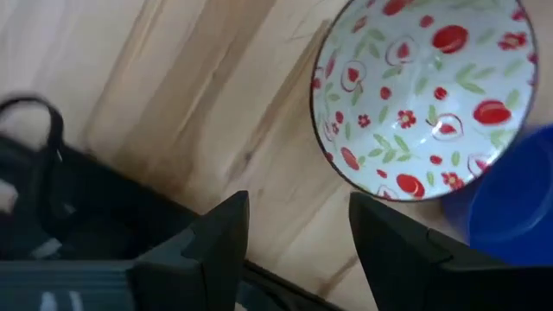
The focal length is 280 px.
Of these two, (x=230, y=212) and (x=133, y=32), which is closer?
(x=230, y=212)

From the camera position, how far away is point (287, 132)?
0.212 meters

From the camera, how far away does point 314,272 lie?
0.245 meters

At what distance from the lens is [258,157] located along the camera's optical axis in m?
0.214

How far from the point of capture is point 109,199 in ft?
0.649

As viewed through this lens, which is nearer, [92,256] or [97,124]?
[92,256]

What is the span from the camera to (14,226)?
194mm

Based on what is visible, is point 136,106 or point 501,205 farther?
point 501,205

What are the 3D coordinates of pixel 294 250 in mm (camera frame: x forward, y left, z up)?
(238, -13, -79)

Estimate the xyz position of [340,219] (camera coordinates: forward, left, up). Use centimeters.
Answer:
(23.5, -5.2, -5.2)

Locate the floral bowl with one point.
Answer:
[424, 95]

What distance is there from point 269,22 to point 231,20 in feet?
0.085

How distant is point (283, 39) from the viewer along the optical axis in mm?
196

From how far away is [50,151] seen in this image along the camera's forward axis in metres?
0.191

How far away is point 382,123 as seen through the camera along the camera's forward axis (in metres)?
0.194

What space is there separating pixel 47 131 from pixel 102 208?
6.4 cm

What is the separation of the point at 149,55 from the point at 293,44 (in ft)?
0.326

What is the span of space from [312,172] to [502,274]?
0.178 m
